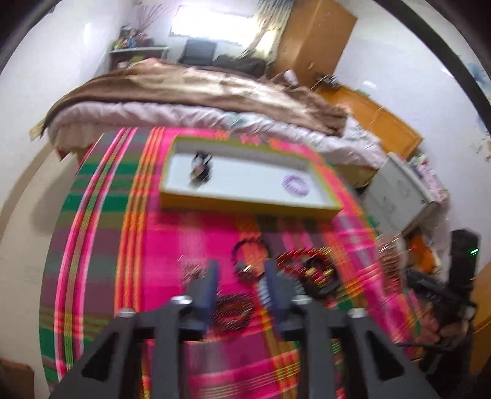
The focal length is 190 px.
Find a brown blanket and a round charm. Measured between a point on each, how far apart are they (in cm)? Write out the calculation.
Brown blanket: pixel (152, 81), depth ≈ 67.8 cm
Round charm: pixel (294, 184), depth ≈ 34.3 cm
Gap in the image plane ≈ 81.4 cm
Depth gap = 67.8 - 34.3 = 33.5 cm
Distance = sqrt(gap in the image plane^2 + depth gap^2) = sqrt(81.4^2 + 33.5^2) = 88.0 cm
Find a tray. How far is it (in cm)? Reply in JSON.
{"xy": [248, 175], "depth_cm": 32.0}
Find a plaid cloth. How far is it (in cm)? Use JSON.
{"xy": [118, 251], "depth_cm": 17.1}
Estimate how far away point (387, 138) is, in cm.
110.6
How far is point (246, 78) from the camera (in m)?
1.638
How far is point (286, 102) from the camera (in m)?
1.236
